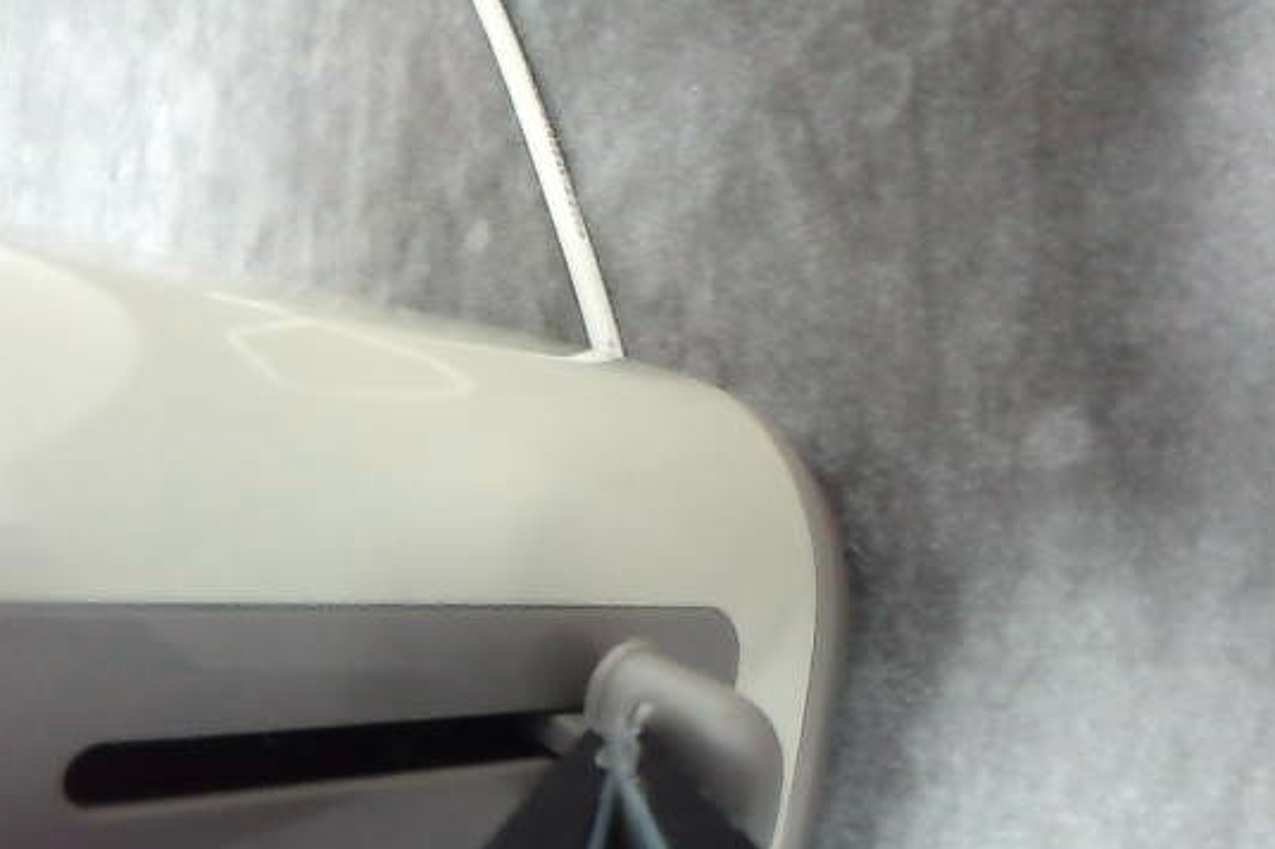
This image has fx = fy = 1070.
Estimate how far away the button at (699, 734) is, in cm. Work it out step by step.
Real size ≈ 3.0 cm
Edges: (597, 664), (781, 790)
Size in pixels = √((781 - 597)² + (790 - 664)²) = 223 px
Depth = focal length × real size / size in pixels = 1070 × 3.0 / 223 = 14.4 cm
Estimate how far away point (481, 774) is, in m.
0.14
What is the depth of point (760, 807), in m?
0.14
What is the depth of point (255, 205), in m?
0.40
